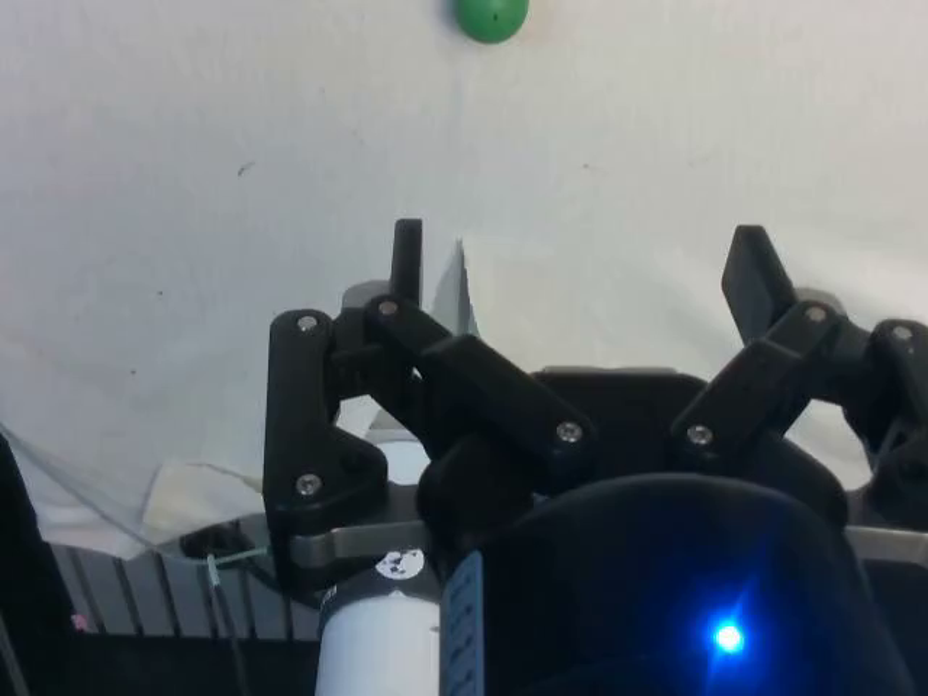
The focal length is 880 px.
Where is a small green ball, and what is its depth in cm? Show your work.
Position in the image: (487, 21)
Endpoints: (458, 21), (524, 21)
Size in the image = 524 - 458 = 66 px
Real size ≈ 3.6 cm
Depth = focal length * real size / size in the image = 880 * 3.6 / 66 = 48.0 cm
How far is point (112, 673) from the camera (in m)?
1.000
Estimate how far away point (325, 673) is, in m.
0.643
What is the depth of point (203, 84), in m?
0.549
